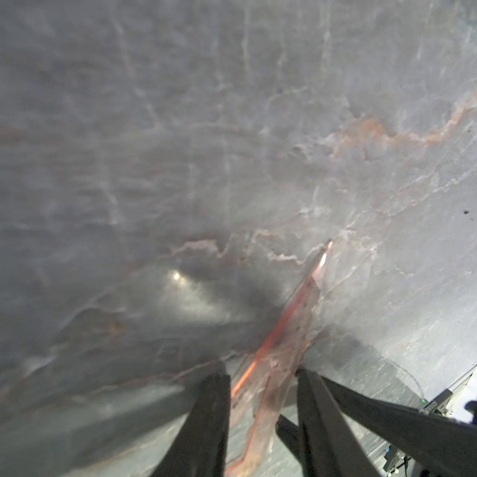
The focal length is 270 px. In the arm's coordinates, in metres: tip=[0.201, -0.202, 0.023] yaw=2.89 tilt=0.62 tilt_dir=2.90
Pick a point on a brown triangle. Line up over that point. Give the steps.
Brown triangle: at (291, 326)
Spot straight below the gripper: (245, 369)
Error right in the picture ≈ 0.022 m
Error up in the picture ≈ 0.008 m
Picture right, in the arm's axes = (cos(yaw), sin(yaw)) = (cos(2.89), sin(2.89)) = (-0.969, 0.249)
Picture up, in the arm's axes = (-sin(yaw), cos(yaw)) = (-0.249, -0.969)
Move = error right × picture right + error up × picture up = 0.022 × (-0.969, 0.249) + 0.008 × (-0.249, -0.969) = (-0.023, -0.002) m
New position = tip + move = (0.201, -0.202) + (-0.023, -0.002) = (0.178, -0.204) m
Distance to move = √((-0.023)² + (-0.002)²) = 0.023 m
Lined up before the move (within 0.02 m)? 0.023 ≥ 0.02, so no
